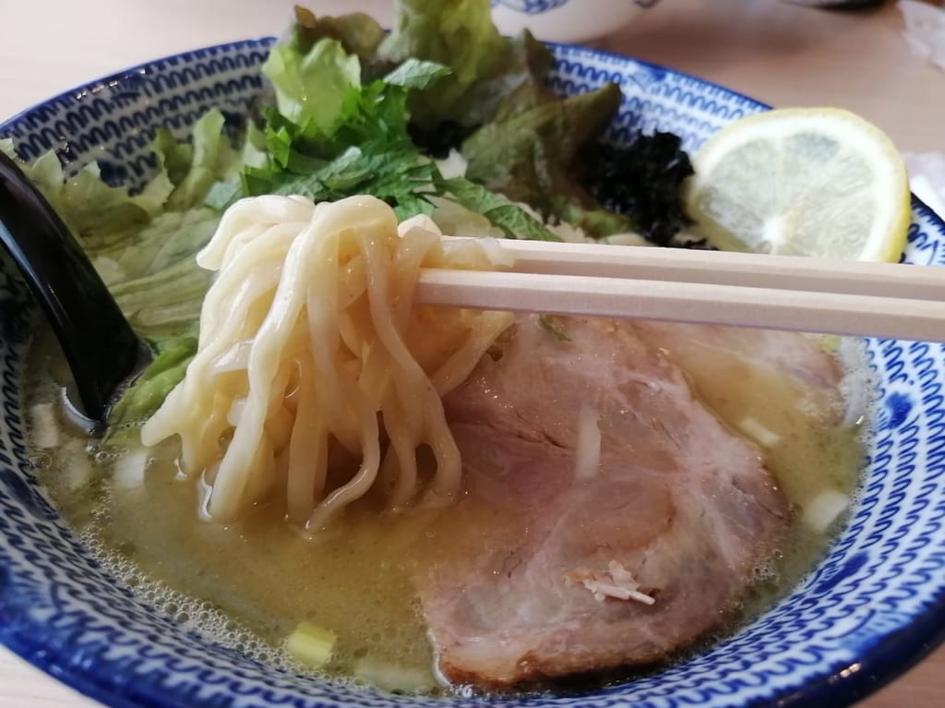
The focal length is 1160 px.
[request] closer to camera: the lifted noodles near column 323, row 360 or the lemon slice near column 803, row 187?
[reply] lifted noodles
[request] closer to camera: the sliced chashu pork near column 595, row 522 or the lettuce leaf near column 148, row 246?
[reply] sliced chashu pork
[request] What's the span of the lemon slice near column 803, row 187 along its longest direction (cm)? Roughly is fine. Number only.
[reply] 5
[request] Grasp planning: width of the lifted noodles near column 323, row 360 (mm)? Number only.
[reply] 54
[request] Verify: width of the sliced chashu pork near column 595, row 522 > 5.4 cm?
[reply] Yep
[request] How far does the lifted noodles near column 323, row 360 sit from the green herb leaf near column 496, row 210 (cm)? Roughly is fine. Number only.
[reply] 7
